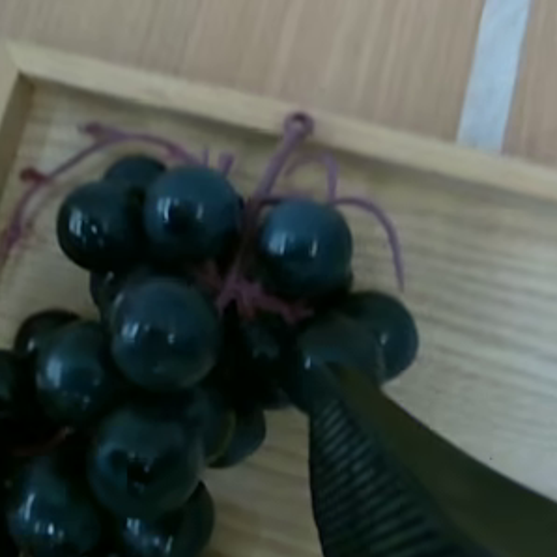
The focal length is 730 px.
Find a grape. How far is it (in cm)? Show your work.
Location: (156, 376)
Edge pixels: (109, 332), (221, 332)
Size in the image = 221 - 109 = 112 px
Real size ≈ 2.1 cm
Depth = focal length × real size / size in the image = 730 × 2.1 / 112 = 13.7 cm
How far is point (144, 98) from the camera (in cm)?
18.6
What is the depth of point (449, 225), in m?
0.18
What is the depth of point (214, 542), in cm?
17.9
